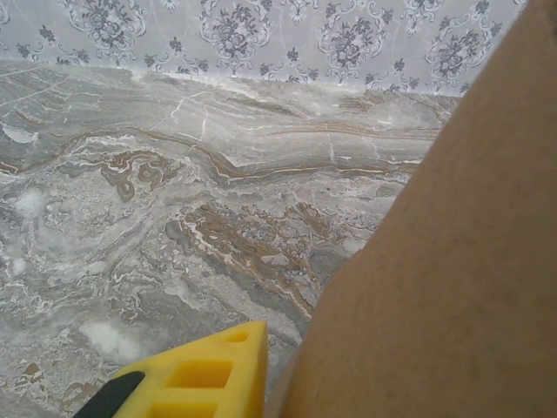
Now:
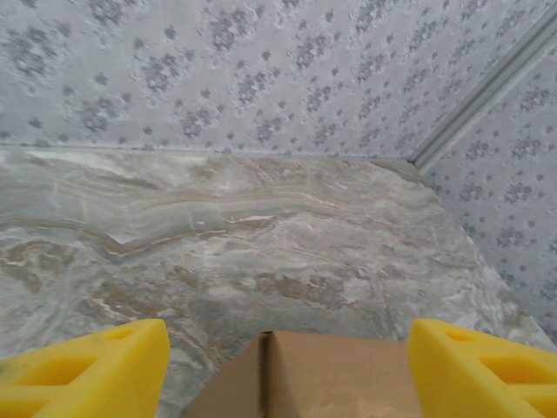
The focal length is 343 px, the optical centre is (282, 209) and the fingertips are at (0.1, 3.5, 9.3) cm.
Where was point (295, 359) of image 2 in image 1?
out of view
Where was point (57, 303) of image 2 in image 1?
[143, 218]
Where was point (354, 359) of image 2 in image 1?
out of view
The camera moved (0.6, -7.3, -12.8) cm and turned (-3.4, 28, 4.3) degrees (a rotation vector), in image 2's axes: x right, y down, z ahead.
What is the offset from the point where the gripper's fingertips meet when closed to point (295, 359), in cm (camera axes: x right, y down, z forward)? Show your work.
Same point in image 1: out of view, so can't triangulate
Depth by eye ≈ 15.7 cm
Right of the camera = (x − centre x) × depth / focal length = (295 − 282) × 15.7 / 343 = 0.6 cm
Down from the camera = (y − centre y) × depth / focal length = (359 − 209) × 15.7 / 343 = 6.9 cm
From the fingertips = (right, down, depth) − fingertips = (0.6, 6.9, 15.7) − (0.1, 3.5, 9.3) = (0.5, 3.4, 6.4) cm
Between the fingers? no
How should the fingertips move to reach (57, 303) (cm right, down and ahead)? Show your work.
Same point in image 1: (143, 218)
Lens distortion: small
Corrected for the turn = (143, 218) rotated by (3.4, -28, -4.3) degrees = (-126, 220)
Parallax in x = -126 − 57 = -183 px
Pixels from centre = -126 − 282 = -408 px
Depth = (focal length × move right − pixels from centre × move ahead) / parallax = (343 × 0.6 − (-408) × (-12.8)) / (-183) = (205.8 − 5222.4) / (-183) = -5016.6 / (-183) = 27.4 cm
Right of the camera ≈ -18.3 cm
Down from the camera ≈ 7.6 cm
From the fingertips = (right, down, depth) − fingertips = (-18.3, 7.6, 27.4) − (0.1, 3.5, 9.3) = (-18.4, 4.1, 18.1) cm
Between the fingers? no
